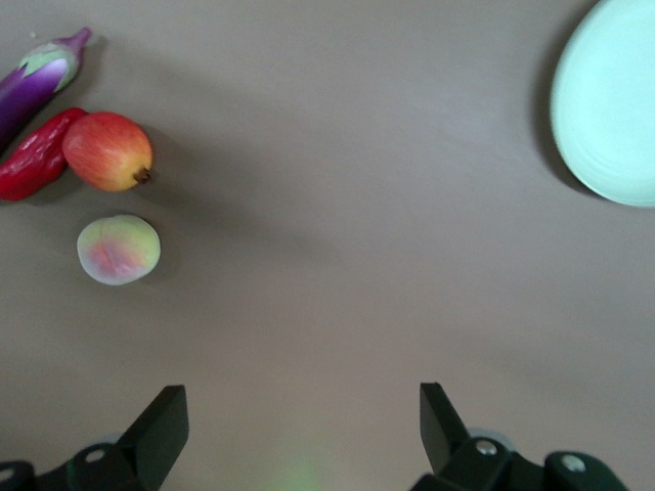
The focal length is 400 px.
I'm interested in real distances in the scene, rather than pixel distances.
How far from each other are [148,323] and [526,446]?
0.524 m

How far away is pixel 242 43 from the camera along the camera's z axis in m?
0.402

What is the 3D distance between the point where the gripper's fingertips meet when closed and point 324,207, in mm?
303

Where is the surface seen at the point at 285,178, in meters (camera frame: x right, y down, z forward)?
(-0.050, -0.076, 0.440)

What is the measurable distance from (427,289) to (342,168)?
175 millimetres

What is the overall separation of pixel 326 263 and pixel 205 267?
146 millimetres

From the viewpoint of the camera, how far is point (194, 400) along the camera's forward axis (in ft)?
1.723

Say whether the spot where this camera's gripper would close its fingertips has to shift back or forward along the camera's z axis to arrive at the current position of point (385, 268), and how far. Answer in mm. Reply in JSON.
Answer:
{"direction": "forward", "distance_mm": 301}

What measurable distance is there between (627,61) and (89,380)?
0.726 m

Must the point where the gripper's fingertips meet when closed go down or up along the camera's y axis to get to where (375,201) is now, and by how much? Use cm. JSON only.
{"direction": "up", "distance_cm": 11.1}

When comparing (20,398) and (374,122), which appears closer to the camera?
(374,122)

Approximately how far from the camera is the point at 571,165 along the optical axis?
41.0cm

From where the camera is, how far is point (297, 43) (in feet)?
1.313

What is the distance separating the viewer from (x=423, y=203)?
442 mm

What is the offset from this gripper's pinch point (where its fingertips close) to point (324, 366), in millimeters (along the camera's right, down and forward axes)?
(4, 93, 341)

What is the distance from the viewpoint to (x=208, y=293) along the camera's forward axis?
48.2 cm

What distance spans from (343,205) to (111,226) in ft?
0.813

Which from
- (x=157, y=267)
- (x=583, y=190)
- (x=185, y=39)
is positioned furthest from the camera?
(x=157, y=267)

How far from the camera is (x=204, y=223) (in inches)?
18.02

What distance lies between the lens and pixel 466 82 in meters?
0.406

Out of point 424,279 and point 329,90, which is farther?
point 424,279

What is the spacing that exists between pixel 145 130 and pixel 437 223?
0.339 metres

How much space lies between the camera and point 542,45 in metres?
0.393

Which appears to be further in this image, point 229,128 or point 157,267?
point 157,267

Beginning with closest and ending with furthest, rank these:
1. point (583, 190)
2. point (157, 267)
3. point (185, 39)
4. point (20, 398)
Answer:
point (185, 39)
point (583, 190)
point (157, 267)
point (20, 398)

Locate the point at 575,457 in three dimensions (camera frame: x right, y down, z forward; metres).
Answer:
(0.060, 0.051, 0.095)

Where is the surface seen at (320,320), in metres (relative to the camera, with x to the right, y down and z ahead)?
(-0.011, 0.090, 0.487)
